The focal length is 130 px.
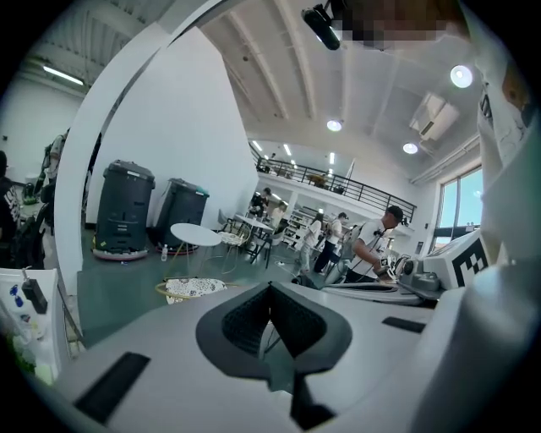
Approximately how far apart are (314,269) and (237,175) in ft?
11.129

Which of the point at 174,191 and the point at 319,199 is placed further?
the point at 319,199

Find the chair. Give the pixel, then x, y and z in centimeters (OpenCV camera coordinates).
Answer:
(193, 287), at (-52.4, 48.5, 73.5)

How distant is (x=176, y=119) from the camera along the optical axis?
1.509 metres

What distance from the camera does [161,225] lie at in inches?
60.30

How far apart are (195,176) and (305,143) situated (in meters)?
5.517

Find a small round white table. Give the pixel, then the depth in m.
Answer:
[195,234], 1.119 m

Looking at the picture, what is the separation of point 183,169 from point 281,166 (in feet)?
16.513

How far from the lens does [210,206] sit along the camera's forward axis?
114.27 inches

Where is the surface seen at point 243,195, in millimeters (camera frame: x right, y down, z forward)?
(-793, -677, 3878)

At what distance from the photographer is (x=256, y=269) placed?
7.594 feet

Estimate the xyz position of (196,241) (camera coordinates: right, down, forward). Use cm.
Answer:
(-62.6, 20.6, 100.1)

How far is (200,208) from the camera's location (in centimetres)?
183.8

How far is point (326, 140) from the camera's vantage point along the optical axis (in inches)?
206.69

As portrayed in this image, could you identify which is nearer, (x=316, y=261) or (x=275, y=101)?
(x=316, y=261)

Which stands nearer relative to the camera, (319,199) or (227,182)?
(227,182)

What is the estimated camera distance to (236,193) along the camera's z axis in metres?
3.545

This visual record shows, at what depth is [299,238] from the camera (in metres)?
5.227

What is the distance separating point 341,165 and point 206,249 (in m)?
7.198
